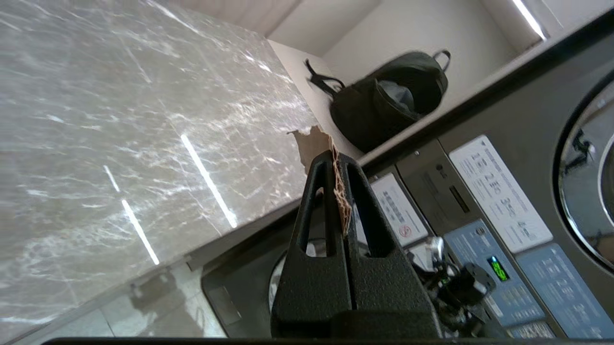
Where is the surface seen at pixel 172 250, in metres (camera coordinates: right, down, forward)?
(-0.166, 0.090, 0.386)

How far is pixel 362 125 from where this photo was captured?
0.968 meters

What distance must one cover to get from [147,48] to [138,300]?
0.958 meters

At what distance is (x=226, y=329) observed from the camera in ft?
4.305

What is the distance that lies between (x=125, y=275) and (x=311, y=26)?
971 millimetres

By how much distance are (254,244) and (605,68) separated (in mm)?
1075

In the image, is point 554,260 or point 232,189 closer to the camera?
point 232,189

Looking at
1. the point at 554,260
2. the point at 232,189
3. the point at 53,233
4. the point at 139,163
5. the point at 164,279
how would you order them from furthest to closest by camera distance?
the point at 164,279 → the point at 554,260 → the point at 232,189 → the point at 139,163 → the point at 53,233

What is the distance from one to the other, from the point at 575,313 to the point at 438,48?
2.743 feet

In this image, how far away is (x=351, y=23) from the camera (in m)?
1.173

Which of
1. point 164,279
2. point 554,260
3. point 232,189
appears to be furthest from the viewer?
point 164,279

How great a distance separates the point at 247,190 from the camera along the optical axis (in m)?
0.545

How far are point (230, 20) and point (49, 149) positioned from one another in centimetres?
63.5

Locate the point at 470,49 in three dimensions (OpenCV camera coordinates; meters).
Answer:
(0.530, -0.417, 0.996)

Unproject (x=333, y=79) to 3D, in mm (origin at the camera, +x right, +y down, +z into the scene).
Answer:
(93, -335, 1060)

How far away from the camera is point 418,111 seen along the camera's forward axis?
0.947 m

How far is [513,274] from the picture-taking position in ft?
2.427

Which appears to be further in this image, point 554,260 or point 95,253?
point 554,260

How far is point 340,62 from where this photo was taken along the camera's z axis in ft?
4.062

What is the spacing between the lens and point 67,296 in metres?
0.287

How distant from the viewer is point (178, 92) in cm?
54.4

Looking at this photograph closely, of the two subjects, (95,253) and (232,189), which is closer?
(95,253)

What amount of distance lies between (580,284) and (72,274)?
0.926 m
